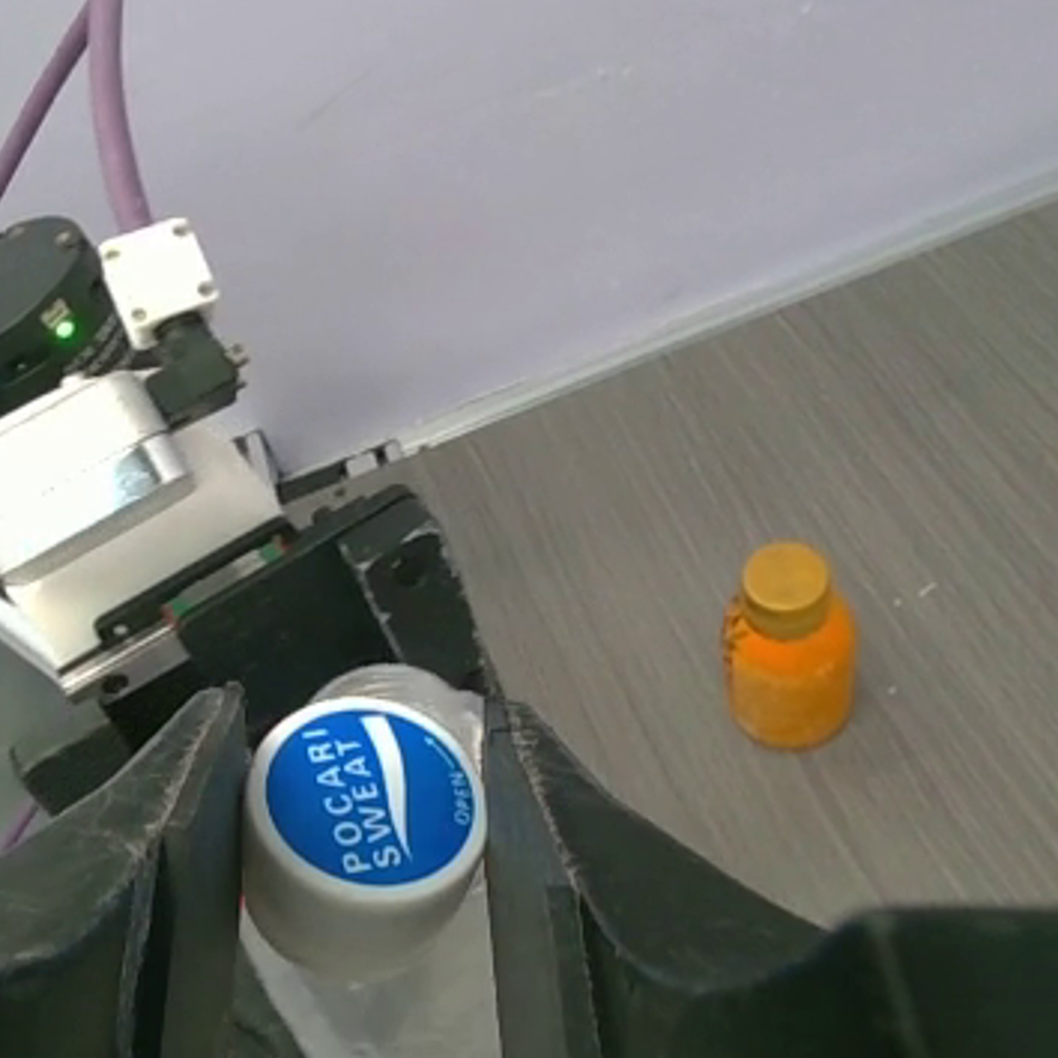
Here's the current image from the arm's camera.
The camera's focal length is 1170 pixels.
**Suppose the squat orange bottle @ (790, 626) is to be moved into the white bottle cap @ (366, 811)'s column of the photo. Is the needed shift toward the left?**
yes

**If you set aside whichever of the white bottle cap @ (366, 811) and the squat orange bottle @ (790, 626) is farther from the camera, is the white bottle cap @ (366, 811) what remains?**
yes

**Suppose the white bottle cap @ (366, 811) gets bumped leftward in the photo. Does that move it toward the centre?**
no

